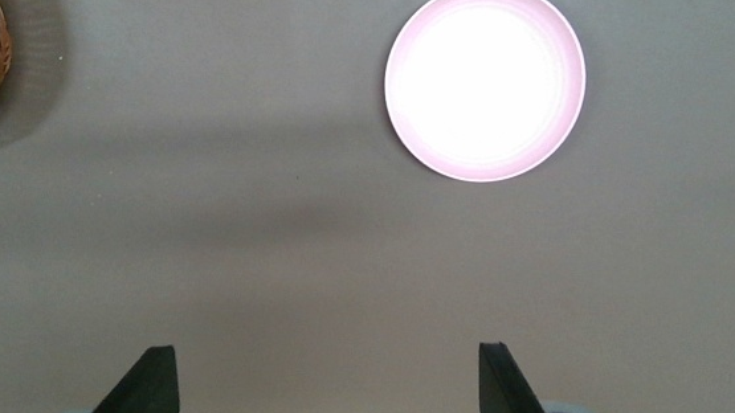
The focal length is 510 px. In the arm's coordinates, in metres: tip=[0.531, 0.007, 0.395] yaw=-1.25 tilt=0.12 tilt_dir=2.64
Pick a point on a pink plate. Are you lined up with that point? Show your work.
Pink plate: at (486, 68)
Going straight down, the gripper lands at: (380, 149)
Offset right in the image ≈ 0.109 m
Offset up in the image ≈ 0.084 m
Image right, in the arm's axes = (cos(yaw), sin(yaw)) = (cos(-1.25), sin(-1.25)) = (0.315, -0.949)
Image up, in the arm's axes = (-sin(yaw), cos(yaw)) = (0.949, 0.315)
Move = offset right × image right + offset up × image up = 0.109 × (0.315, -0.949) + 0.084 × (0.949, 0.315) = (0.114, -0.077) m
New position = tip + move = (0.531, 0.007) + (0.114, -0.077) = (0.645, -0.070) m
Length of the move = √(0.114² + (-0.077)²) = 0.138 m
Lined up (within 0.02 m)? 0.138 ≥ 0.02, so no
